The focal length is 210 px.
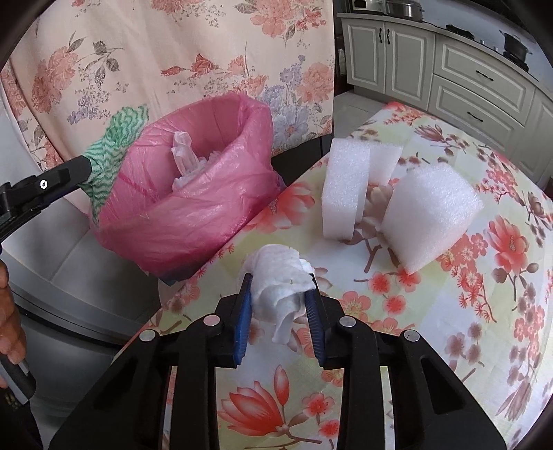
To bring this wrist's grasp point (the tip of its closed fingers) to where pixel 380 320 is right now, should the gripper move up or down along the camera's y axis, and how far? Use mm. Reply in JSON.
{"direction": "down", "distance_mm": 34}

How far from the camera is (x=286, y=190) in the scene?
0.23m

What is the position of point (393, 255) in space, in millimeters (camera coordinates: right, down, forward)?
(100, 23, 164)

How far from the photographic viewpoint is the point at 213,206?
0.566ft

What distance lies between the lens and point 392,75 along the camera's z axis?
44.58 inches

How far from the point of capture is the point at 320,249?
18.4 cm

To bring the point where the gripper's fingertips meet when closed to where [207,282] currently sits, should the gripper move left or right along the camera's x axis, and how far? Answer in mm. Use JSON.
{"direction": "left", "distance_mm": 67}

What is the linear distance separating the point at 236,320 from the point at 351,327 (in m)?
0.04

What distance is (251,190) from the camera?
0.20 meters

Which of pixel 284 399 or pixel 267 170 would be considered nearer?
pixel 284 399

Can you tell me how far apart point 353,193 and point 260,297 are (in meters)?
0.10

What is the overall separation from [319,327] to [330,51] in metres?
0.60

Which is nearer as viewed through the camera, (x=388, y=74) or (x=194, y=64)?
(x=194, y=64)

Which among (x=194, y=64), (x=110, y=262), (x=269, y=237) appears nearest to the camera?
(x=269, y=237)

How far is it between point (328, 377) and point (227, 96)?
1.070 ft

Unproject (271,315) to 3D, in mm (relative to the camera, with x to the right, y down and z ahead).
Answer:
(-3, 42, 98)

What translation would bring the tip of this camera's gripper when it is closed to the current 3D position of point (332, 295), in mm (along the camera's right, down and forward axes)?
(42, 16, 30)

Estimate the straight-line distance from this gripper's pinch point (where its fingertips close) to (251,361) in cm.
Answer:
7.3

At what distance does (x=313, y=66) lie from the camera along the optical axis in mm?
413

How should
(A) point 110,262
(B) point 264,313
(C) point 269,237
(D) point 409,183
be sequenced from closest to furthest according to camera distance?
1. (B) point 264,313
2. (D) point 409,183
3. (C) point 269,237
4. (A) point 110,262

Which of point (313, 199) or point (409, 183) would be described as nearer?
point (409, 183)

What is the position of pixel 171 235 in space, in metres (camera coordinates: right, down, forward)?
(-0.092, 0.006, 0.169)

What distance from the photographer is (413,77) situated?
100.2 centimetres

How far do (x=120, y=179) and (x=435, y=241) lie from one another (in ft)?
1.24

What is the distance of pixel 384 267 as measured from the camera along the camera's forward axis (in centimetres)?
16.1

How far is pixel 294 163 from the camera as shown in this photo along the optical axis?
59.0cm

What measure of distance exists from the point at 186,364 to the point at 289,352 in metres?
0.11
